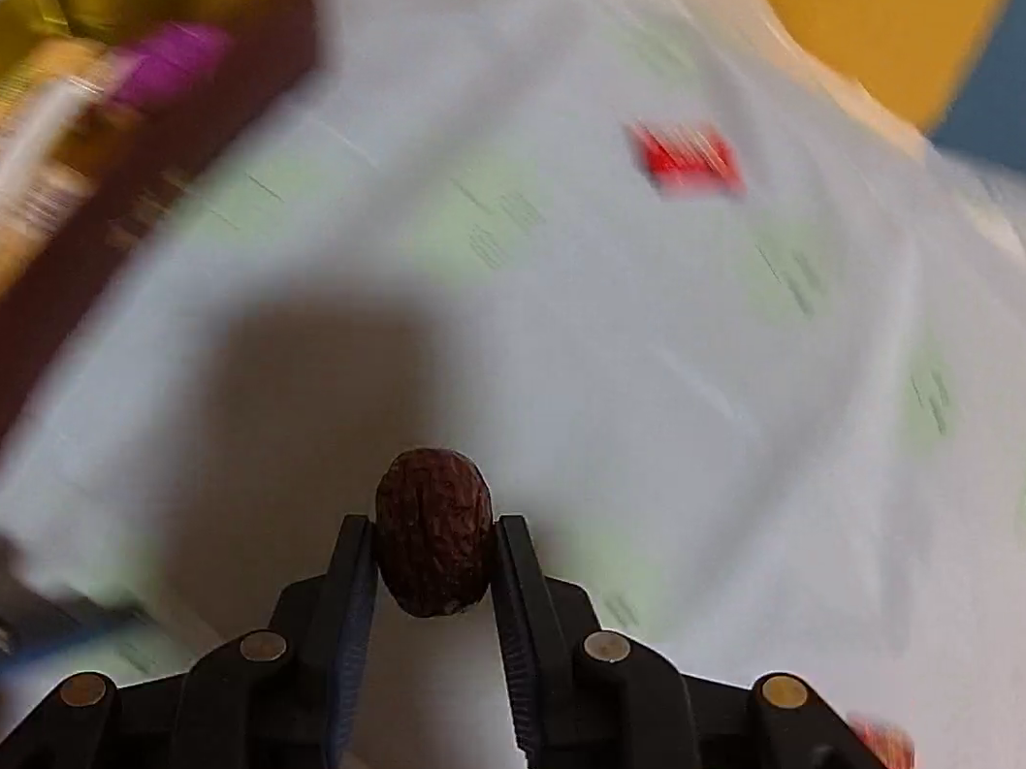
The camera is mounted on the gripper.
**Question:** What is the length of the dark brown wrinkled date at its widest or tallest, whichever is longer?
**Answer:** 1.2in

**Question:** Would the dark brown wrinkled date go between two walls 0.38in apart? Yes or no?
**Answer:** no

**Question:** what depth is the dark brown wrinkled date at
**Answer:** 4.2in

